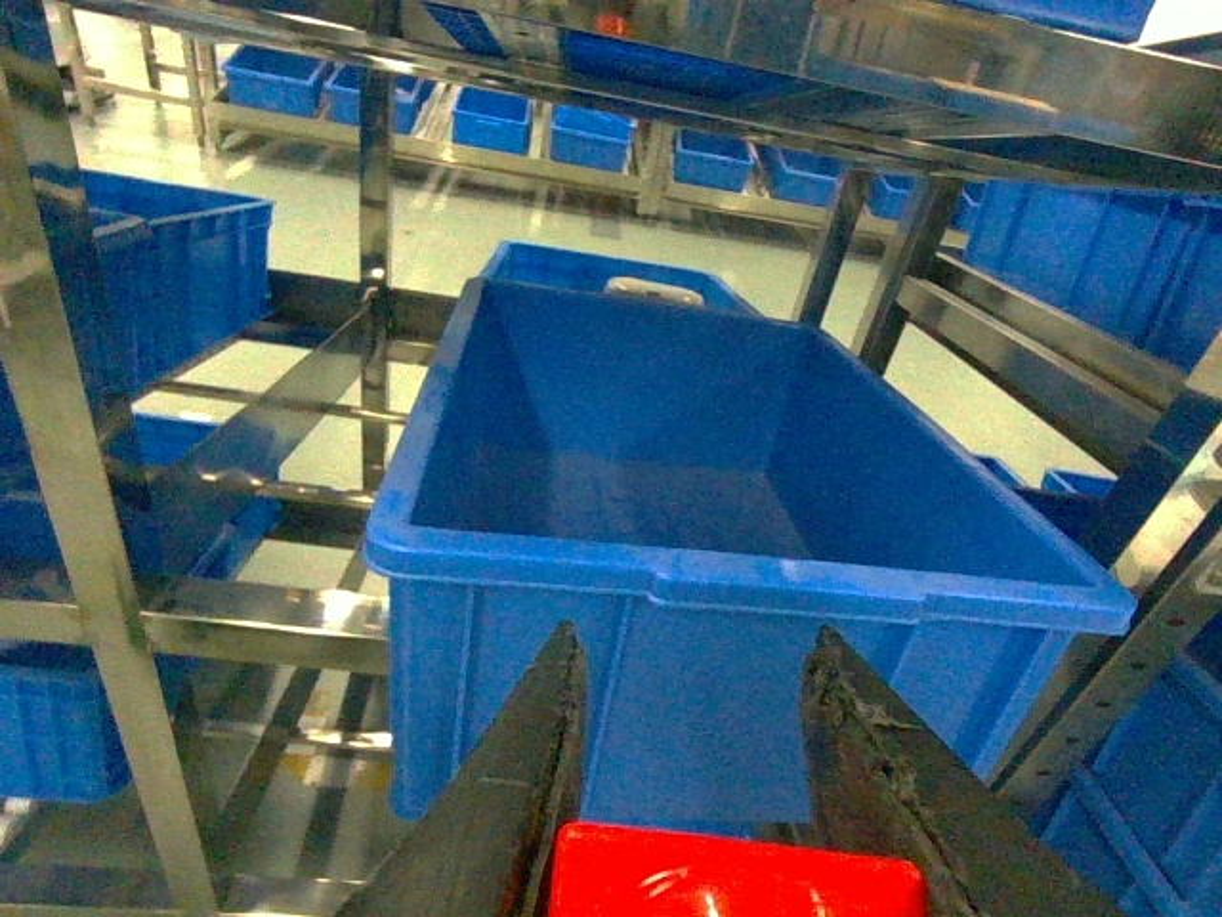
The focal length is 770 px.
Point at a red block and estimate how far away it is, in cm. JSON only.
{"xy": [736, 872], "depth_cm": 6.5}
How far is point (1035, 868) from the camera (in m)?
0.06
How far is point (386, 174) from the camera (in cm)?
102.5
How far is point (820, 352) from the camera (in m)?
0.73
